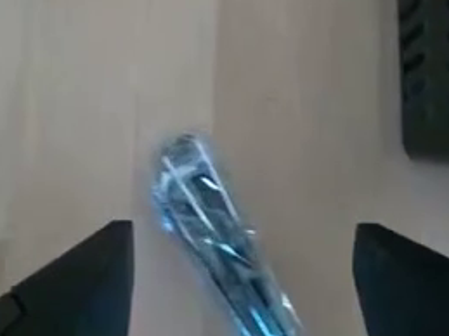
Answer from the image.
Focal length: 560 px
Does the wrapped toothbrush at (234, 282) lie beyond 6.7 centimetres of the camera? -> Yes
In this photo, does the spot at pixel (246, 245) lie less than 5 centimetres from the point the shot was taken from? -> No
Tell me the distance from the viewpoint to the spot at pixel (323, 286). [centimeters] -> 14.4 centimetres
